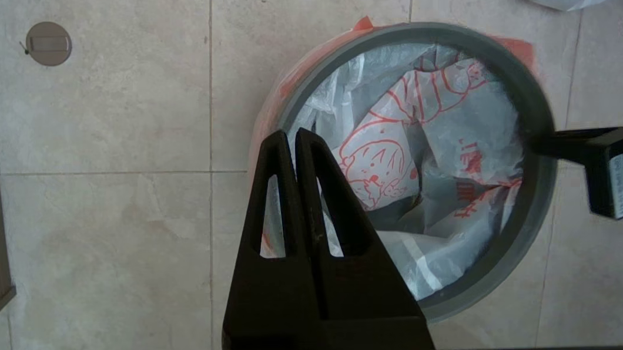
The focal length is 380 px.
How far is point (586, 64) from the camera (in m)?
0.645
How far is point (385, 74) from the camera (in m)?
0.327
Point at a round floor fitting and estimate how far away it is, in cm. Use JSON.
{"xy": [49, 44], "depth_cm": 53.5}
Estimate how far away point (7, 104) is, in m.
0.538
